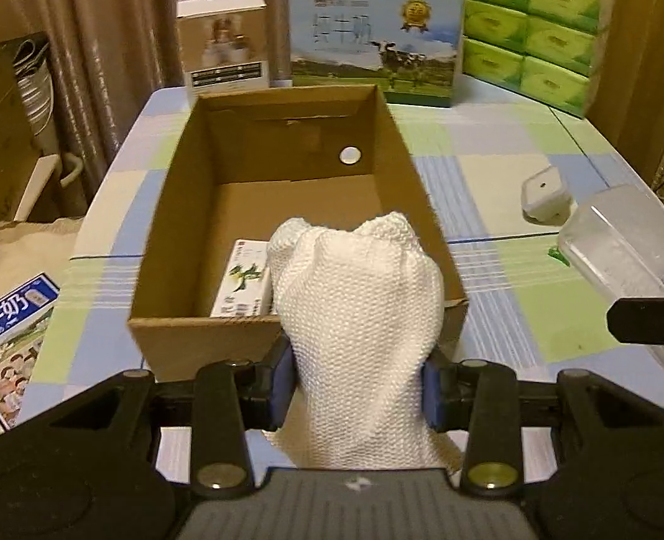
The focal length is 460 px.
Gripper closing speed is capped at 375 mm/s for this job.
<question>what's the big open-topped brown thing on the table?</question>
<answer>It's an open cardboard box.</answer>
<question>Let me check the distance from the point at (549, 213) to the white cloth at (363, 307). No need to be exact.</question>
<answer>46 centimetres</answer>
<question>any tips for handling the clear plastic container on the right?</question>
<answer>Grip it gently, since thin clear plastic can flex or crack if squeezed hard.</answer>
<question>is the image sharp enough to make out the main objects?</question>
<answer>Yes, the main objects are easy to make out, though fine detail is a bit soft.</answer>
<question>For my depth test, please say which of the point at (275, 519) and the point at (391, 102) is the farther object.</question>
<answer>the point at (391, 102)</answer>
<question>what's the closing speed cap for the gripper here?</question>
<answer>375 mm/s</answer>
<question>What's the distance to the white cloth at (363, 307) from the camera position? No need to be exact.</question>
<answer>13 centimetres</answer>
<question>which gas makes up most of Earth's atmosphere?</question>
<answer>Nitrogen</answer>
